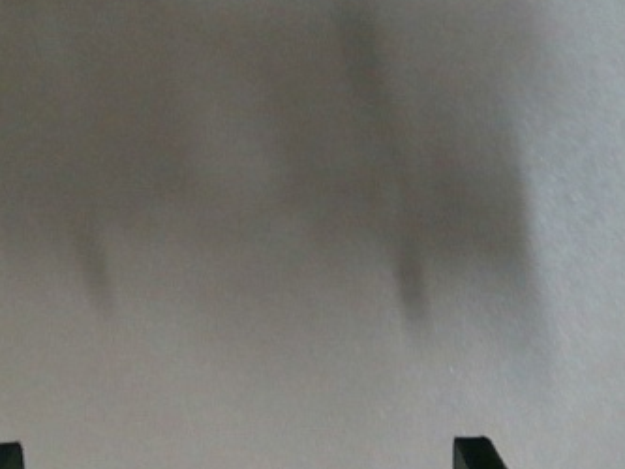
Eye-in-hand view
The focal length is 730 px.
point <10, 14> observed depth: 198 mm
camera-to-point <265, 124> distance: 196 mm
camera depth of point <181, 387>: 220 mm
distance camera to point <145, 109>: 200 mm
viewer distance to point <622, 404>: 202 mm
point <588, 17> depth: 178 mm
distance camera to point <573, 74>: 182 mm
